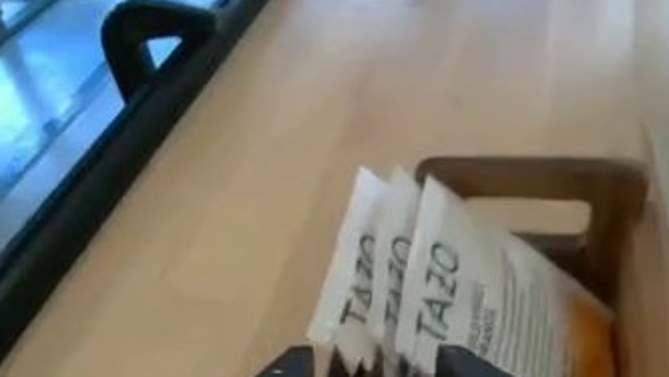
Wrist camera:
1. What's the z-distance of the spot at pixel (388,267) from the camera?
167 mm.
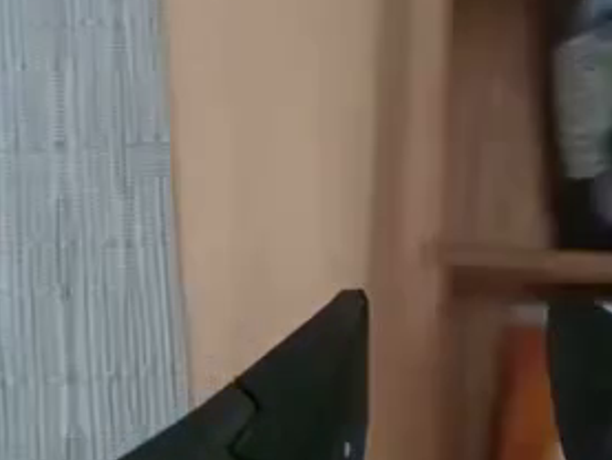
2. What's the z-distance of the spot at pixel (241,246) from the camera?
171 mm.
